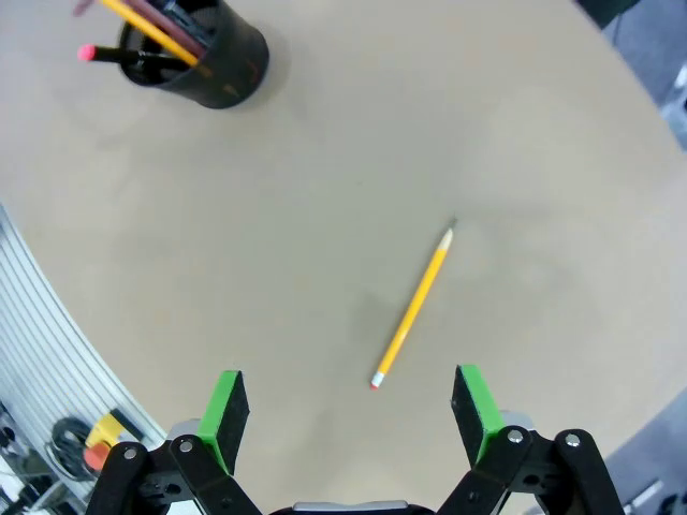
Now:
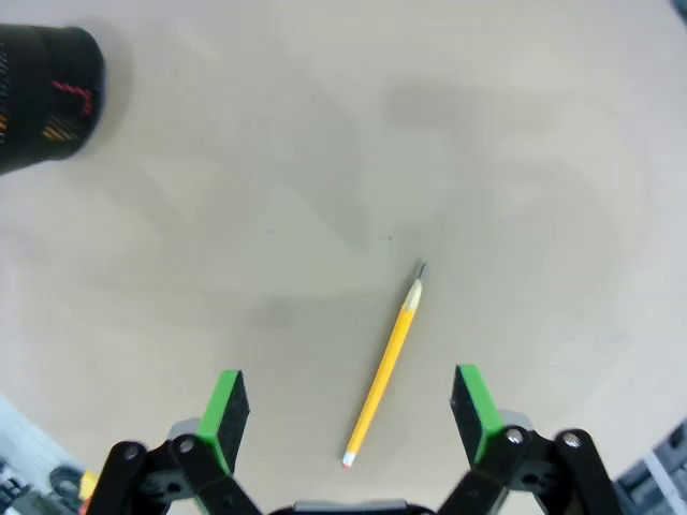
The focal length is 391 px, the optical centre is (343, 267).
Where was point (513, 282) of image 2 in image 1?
[514, 243]
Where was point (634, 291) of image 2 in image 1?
[604, 269]
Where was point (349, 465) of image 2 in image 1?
[378, 385]
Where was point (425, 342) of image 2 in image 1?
[450, 279]
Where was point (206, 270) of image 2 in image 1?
[308, 202]
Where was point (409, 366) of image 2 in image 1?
[437, 297]
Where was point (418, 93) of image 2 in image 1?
[464, 112]
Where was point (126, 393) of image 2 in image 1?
[203, 301]
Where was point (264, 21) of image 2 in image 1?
[380, 54]
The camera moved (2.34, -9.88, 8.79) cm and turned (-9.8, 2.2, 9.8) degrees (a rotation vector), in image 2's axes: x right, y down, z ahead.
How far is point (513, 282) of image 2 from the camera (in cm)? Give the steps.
Match in image 1: (514, 243)
Lens distortion: too large to triangulate
Depth by eye ≈ 19.8 cm
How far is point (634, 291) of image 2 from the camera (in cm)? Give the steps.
Match in image 1: (604, 269)
Lens distortion: too large to triangulate
Depth by eye ≈ 19.6 cm
